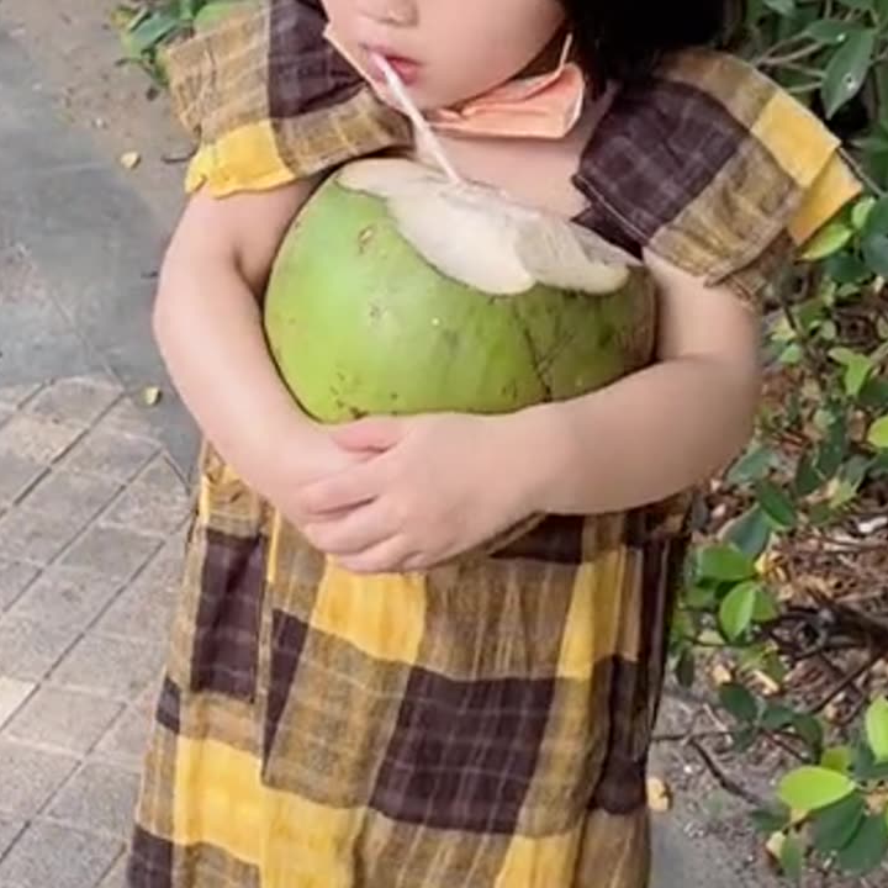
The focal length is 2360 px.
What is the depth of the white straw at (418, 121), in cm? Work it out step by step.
Edge pixels: (372, 55), (453, 183)
True size ≈ 9.3 cm
Apparent size = √((453 − 372)² + (183 − 55)²) = 151 px
Depth = focal length × true size / apparent size = 2360 × 9.3 / 151 = 145.4 cm
